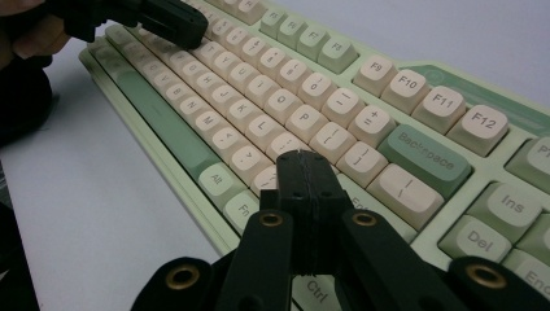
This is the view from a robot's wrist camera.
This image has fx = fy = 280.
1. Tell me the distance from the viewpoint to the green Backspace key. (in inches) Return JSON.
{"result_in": 4.8}
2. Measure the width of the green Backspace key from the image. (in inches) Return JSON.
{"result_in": 0.7}
